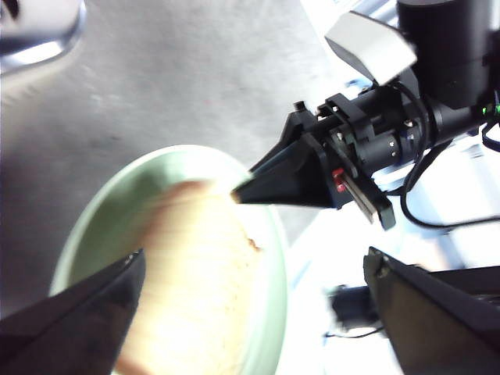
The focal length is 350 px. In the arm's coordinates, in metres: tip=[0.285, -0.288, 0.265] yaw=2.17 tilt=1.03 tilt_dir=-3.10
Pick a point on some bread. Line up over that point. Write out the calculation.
Bread: pixel (190, 323)
Going straight down, the gripper lands at: (60, 319)
Error right in the image ≈ 0.040 m
Error up in the image ≈ -0.012 m
Image right, in the arm's axes = (cos(yaw), sin(yaw)) = (cos(2.17), sin(2.17)) = (-0.564, 0.826)
Image up, in the arm's axes = (-sin(yaw), cos(yaw)) = (-0.826, -0.564)
Move = error right × image right + error up × image up = 0.040 × (-0.564, 0.826) + (-0.012) × (-0.826, -0.564) = (-0.013, 0.040) m
Target = tip + move = (0.285, -0.288) + (-0.013, 0.040) = (0.272, -0.248) m
Length of the move = √((-0.013)² + 0.040²) = 0.042 m
Lined up to begin with (within 0.02 m)? 0.042 ≥ 0.02, so no
